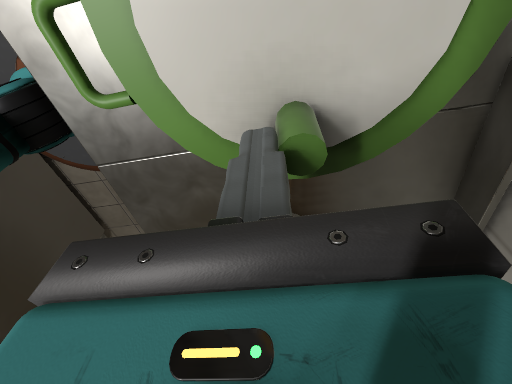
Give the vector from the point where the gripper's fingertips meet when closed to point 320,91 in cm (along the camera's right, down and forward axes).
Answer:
(3.6, -3.1, 0.0)

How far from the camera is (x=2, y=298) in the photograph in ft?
3.61

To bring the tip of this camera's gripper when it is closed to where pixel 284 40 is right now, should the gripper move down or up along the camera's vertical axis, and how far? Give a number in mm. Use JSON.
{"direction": "up", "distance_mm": 52}

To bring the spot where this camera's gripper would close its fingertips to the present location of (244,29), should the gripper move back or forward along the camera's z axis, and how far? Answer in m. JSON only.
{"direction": "back", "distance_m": 0.018}

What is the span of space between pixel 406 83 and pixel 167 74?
14.1 centimetres

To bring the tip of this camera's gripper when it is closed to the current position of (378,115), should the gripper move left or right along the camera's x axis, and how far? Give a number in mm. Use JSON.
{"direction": "right", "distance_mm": 75}

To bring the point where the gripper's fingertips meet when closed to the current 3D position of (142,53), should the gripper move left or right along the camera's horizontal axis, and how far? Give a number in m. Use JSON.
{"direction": "left", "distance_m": 0.072}

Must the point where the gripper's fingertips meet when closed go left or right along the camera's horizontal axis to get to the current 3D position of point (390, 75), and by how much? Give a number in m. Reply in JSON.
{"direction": "right", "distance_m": 0.074}

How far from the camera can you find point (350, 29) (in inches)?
5.11

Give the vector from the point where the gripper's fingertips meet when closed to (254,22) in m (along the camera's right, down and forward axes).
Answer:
(-0.004, -0.059, -0.020)

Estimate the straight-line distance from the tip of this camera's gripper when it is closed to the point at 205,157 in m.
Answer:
0.06

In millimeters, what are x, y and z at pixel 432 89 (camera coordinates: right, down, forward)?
(111, -65, 156)

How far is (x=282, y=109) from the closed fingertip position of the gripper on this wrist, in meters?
0.03

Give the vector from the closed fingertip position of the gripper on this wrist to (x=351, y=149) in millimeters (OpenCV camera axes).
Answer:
(68, -2, 36)

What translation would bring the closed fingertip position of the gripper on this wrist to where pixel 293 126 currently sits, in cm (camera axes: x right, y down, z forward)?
(1.6, -0.5, -2.1)

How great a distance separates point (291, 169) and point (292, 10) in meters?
0.08

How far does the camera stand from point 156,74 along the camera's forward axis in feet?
0.52

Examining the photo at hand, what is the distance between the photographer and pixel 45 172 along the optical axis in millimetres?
1364

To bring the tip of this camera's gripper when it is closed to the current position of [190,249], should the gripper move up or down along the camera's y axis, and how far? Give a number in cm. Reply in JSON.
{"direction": "down", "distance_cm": 4.5}
